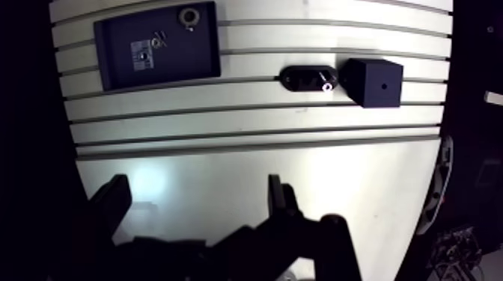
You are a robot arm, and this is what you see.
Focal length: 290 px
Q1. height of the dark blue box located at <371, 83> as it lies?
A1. It's 71 millimetres tall.

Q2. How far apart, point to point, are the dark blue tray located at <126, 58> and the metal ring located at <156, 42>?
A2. approx 60 millimetres

